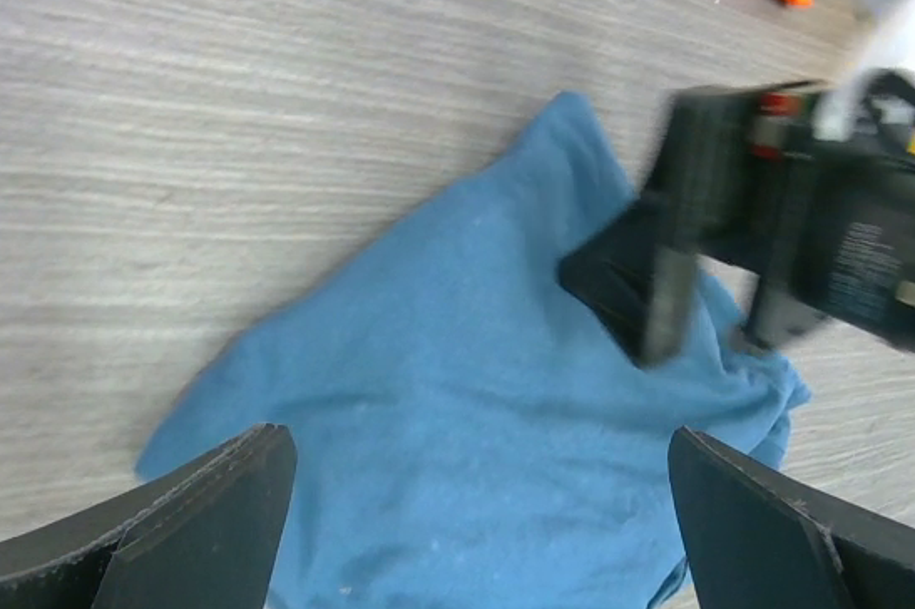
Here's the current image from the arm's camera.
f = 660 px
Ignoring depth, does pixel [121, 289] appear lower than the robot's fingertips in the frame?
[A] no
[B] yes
A
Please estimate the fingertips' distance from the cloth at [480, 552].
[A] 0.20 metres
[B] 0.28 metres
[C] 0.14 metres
C
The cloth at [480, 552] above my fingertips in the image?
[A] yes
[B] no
B
